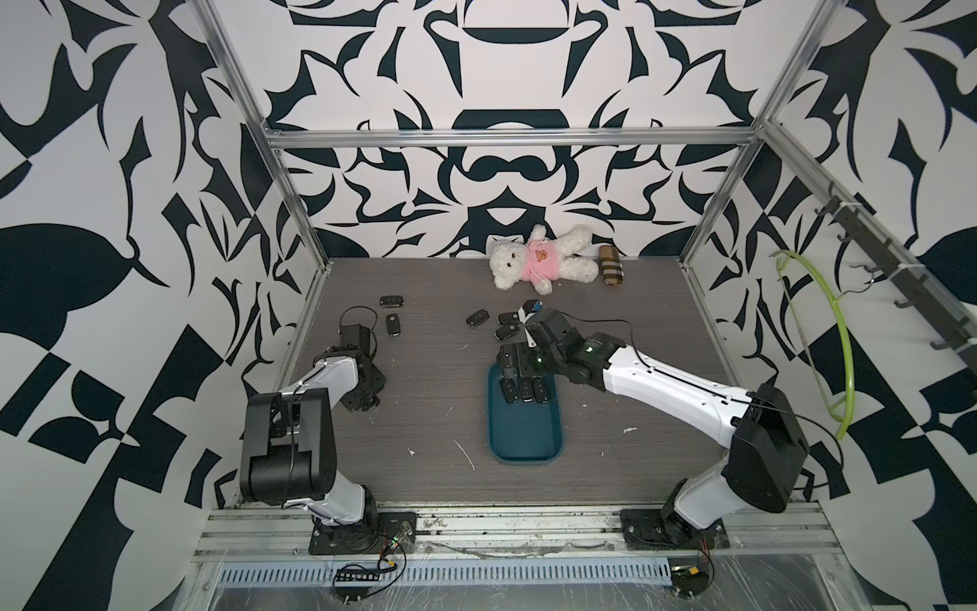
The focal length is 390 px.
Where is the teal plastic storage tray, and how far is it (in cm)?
(529, 433), 87.5 cm
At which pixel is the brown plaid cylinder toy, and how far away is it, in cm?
(612, 269), 115.6 cm
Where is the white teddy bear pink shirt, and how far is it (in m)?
(540, 260), 1.117 m
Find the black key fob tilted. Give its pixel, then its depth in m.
(476, 318), 1.063 m
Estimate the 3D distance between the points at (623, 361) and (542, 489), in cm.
40.5
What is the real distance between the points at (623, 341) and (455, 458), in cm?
48.0
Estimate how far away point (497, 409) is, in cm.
91.5
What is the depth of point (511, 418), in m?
0.902
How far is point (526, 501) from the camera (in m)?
0.798
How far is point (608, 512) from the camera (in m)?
0.790
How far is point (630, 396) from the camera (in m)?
0.568
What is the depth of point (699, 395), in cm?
48.8
